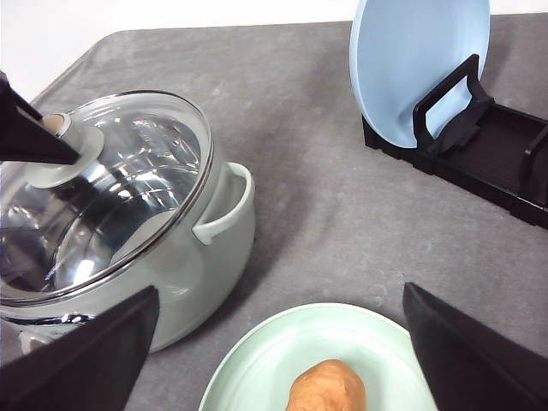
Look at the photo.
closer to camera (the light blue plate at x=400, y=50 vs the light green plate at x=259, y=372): The light green plate.
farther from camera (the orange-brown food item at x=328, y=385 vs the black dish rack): The black dish rack.
